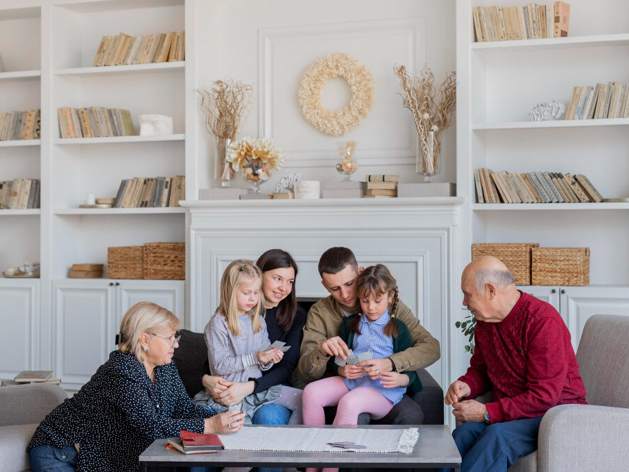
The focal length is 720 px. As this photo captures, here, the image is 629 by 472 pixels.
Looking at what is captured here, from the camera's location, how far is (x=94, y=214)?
518 centimetres

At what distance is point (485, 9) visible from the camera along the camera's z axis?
4285 millimetres

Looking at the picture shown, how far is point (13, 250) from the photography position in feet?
18.0

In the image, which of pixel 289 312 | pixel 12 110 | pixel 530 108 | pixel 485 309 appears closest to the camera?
pixel 485 309

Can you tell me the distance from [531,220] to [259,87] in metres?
1.97

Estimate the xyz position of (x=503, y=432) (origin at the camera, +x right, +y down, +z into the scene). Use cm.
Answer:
(63, 66, 242)

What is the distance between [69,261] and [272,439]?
3435mm

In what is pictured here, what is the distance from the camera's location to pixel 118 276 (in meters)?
4.96

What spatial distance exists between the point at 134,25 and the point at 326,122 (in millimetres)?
1681

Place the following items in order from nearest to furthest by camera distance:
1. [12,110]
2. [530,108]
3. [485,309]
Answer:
[485,309] < [530,108] < [12,110]

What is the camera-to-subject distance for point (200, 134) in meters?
4.75

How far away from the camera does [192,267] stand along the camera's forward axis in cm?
459

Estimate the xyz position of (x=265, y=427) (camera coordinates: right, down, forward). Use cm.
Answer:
(-17, 65, 246)

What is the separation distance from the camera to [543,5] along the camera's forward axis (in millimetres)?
4230

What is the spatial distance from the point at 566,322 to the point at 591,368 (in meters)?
1.36

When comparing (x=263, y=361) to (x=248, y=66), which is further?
(x=248, y=66)

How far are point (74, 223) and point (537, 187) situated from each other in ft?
10.7

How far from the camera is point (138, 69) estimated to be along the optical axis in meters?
4.91

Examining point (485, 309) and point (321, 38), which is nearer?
point (485, 309)

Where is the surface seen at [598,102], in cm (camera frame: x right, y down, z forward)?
(165, -78, 419)

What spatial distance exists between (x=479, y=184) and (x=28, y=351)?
3.29m

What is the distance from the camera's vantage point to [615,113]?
4.14 m

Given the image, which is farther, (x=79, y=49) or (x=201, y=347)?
(x=79, y=49)
